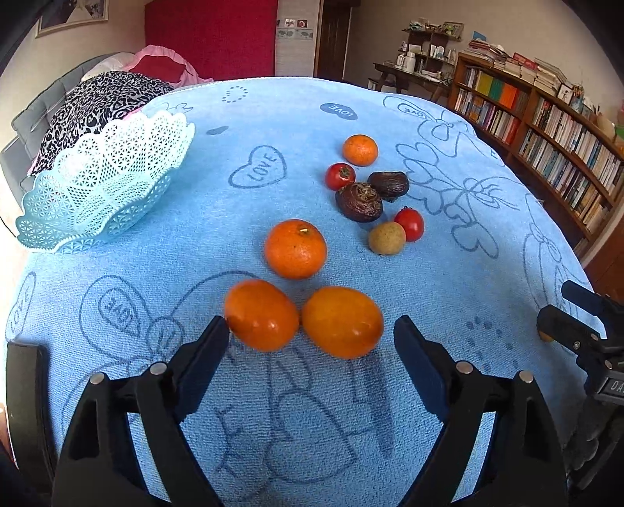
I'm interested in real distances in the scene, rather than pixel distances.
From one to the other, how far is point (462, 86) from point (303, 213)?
217.8cm

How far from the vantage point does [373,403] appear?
10.9 centimetres

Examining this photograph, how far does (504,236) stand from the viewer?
0.692 ft

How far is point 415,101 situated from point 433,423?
0.610 meters

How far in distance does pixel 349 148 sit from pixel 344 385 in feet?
0.759

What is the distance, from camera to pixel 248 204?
0.660 feet

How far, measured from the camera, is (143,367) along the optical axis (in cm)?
10.6

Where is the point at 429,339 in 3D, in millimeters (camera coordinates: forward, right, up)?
(137, 79, -55)

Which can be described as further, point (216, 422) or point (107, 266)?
point (107, 266)

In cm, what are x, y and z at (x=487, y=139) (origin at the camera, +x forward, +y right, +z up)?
(126.5, 132.8, 86.1)

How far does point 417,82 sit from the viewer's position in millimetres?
1585

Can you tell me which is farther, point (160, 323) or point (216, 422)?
point (160, 323)

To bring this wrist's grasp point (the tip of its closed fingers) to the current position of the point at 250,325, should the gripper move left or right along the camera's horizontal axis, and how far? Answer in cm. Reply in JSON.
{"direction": "left", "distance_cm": 2.8}

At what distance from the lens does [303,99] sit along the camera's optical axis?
387mm

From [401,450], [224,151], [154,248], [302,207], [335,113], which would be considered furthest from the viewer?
[335,113]

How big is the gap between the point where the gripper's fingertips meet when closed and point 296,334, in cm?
1.4

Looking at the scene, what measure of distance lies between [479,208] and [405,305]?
0.624ft

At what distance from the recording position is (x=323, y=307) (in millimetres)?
117

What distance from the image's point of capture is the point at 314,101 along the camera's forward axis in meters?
0.388

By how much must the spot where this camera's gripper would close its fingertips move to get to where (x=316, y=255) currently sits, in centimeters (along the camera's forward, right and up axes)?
(1.5, 0.4, 3.5)

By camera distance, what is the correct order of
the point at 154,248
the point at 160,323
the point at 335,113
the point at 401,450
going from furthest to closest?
the point at 335,113 > the point at 154,248 > the point at 160,323 > the point at 401,450

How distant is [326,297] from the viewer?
0.121 m

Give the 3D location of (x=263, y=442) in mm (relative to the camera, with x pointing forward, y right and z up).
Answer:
(92, -23, -94)

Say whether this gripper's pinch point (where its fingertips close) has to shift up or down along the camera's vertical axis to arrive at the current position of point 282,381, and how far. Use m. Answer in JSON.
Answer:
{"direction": "down", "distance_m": 0.032}

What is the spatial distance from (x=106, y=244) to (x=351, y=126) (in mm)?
357

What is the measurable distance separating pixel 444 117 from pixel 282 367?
1.989ft
